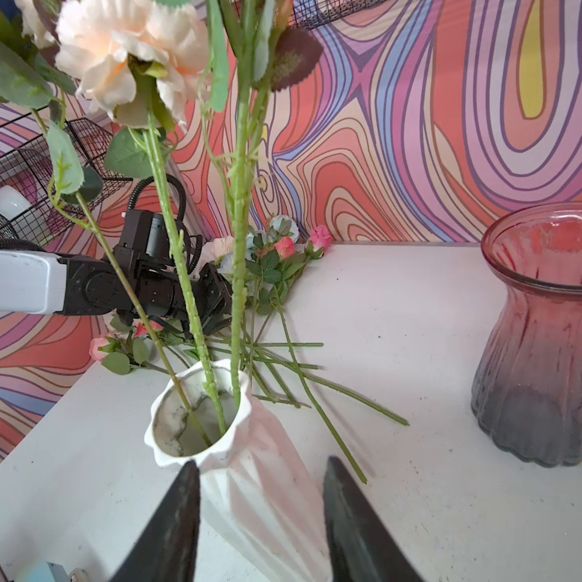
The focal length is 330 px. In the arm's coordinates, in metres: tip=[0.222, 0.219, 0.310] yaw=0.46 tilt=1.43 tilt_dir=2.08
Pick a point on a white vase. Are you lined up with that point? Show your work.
White vase: pixel (260, 493)
Spot straight below the gripper: below the image
Offset right in the image ≈ -0.034 m
Offset up in the image ≈ 0.048 m
Image right, in the arm's axes = (cos(yaw), sin(yaw)) = (cos(0.46), sin(0.46)) = (0.896, 0.444)
Image up, in the arm's axes = (-sin(yaw), cos(yaw)) = (-0.444, 0.896)
Move = offset right × image right + offset up × image up = -0.034 × (0.896, 0.444) + 0.048 × (-0.444, 0.896) = (-0.052, 0.028) m
New position = tip + move = (0.222, 0.219) + (-0.052, 0.028) = (0.170, 0.247) m
Distance to move = √((-0.052)² + 0.028²) = 0.059 m
Lined up (within 0.02 m)? 0.059 ≥ 0.02, so no
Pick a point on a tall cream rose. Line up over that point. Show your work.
Tall cream rose: pixel (105, 31)
Spot straight below the gripper: below the image
Offset right in the image ≈ -0.028 m
Offset up in the image ≈ 0.138 m
Image right, in the arm's axes = (cos(yaw), sin(yaw)) = (cos(0.46), sin(0.46)) = (0.896, 0.444)
Image up, in the arm's axes = (-sin(yaw), cos(yaw)) = (-0.444, 0.896)
Move = offset right × image right + offset up × image up = -0.028 × (0.896, 0.444) + 0.138 × (-0.444, 0.896) = (-0.086, 0.111) m
New position = tip + move = (0.222, 0.219) + (-0.086, 0.111) = (0.136, 0.330) m
Distance to move = √((-0.086)² + 0.111²) = 0.140 m
Lined up to begin with (within 0.02 m)? 0.140 ≥ 0.02, so no
